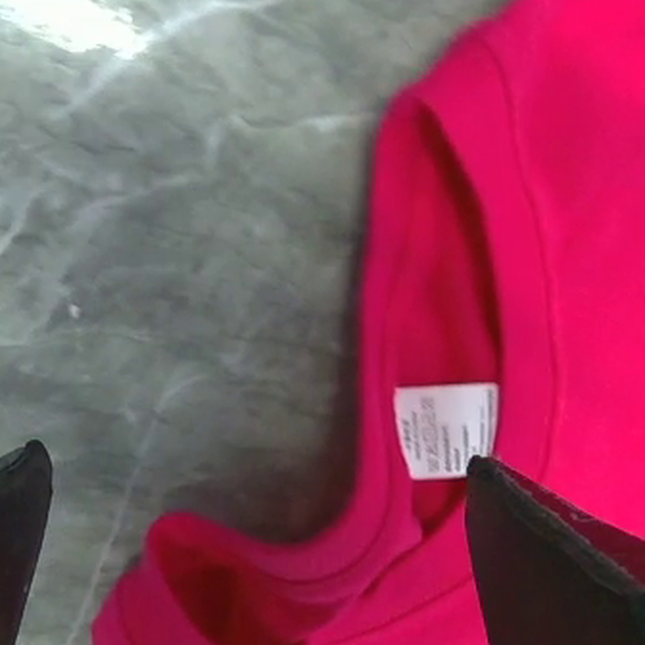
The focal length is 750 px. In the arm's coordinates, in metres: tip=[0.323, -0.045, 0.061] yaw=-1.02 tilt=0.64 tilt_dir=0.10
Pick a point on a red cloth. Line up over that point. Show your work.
Red cloth: pixel (636, 225)
Spot straight below the gripper: (204, 388)
Gap right in the image: about 0.125 m
Gap up in the image: about 0.039 m
Image right, in the arm's axes = (cos(yaw), sin(yaw)) = (cos(-1.02), sin(-1.02)) = (0.523, -0.852)
Image up, in the arm's axes = (-sin(yaw), cos(yaw)) = (0.852, 0.523)
Move = gap right * image right + gap up * image up = 0.125 * (0.523, -0.852) + 0.039 * (0.852, 0.523) = (0.099, -0.086) m
New position = tip + move = (0.323, -0.045) + (0.099, -0.086) = (0.422, -0.131) m
Distance to move = sqrt(0.099^2 + (-0.086)^2) = 0.131 m
Lined up already (within 0.02 m)? 0.131 >= 0.02, so no
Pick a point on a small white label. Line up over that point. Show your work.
Small white label: pixel (448, 423)
Spot straight below the gripper: (204, 388)
Gap right in the image: about 0.065 m
Gap up in the image: about -0.011 m
Image right, in the arm's axes = (cos(yaw), sin(yaw)) = (cos(-1.02), sin(-1.02)) = (0.523, -0.852)
Image up, in the arm's axes = (-sin(yaw), cos(yaw)) = (0.852, 0.523)
Move = gap right * image right + gap up * image up = 0.065 * (0.523, -0.852) + (-0.011) * (0.852, 0.523) = (0.025, -0.061) m
New position = tip + move = (0.323, -0.045) + (0.025, -0.061) = (0.348, -0.106) m
Distance to move = sqrt(0.025^2 + (-0.061)^2) = 0.066 m
Lined up already (within 0.02 m)? 0.066 >= 0.02, so no
